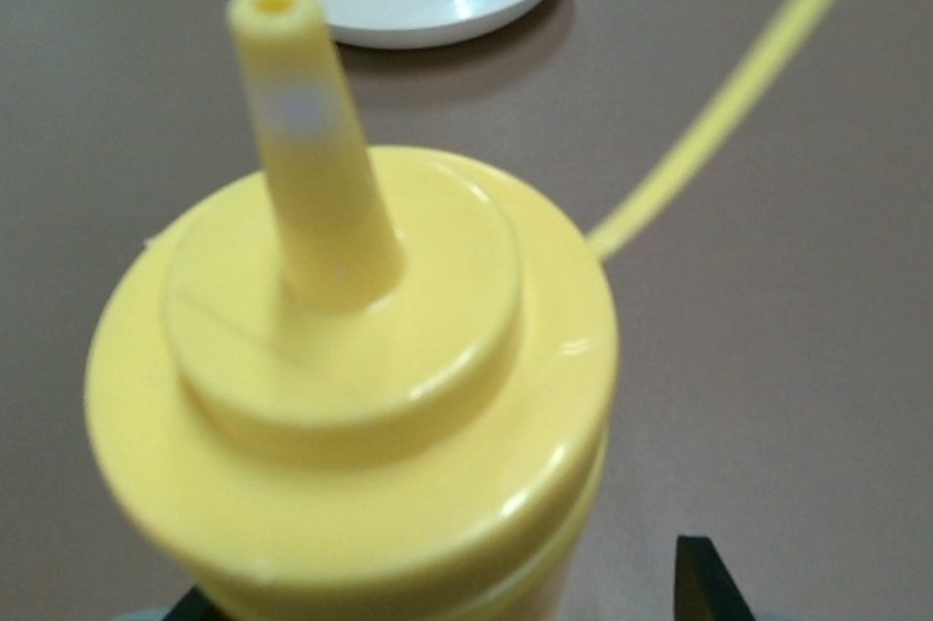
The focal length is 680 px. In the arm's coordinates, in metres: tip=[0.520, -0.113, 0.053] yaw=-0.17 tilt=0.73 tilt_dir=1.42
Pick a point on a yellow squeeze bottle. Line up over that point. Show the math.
Yellow squeeze bottle: at (352, 371)
Where the gripper would land: (483, 550)
Error right in the picture: about -0.009 m
Error up in the picture: about -0.007 m (as if seen from straight overhead; perspective puts the point's pixel above the landing spot)
Picture right, in the arm's axes = (cos(yaw), sin(yaw)) = (cos(-0.17), sin(-0.17)) = (0.986, -0.169)
Picture up, in the arm's axes = (-sin(yaw), cos(yaw)) = (0.169, 0.986)
Move = error right * picture right + error up * picture up = -0.009 * (0.986, -0.169) + (-0.007) * (0.169, 0.986) = (-0.010, -0.005) m
Target = tip + move = (0.520, -0.113) + (-0.010, -0.005) = (0.510, -0.118) m
Distance to move = sqrt((-0.010)^2 + (-0.005)^2) = 0.011 m
Lined up before moving (within 0.02 m)? 0.011 < 0.02, so yes
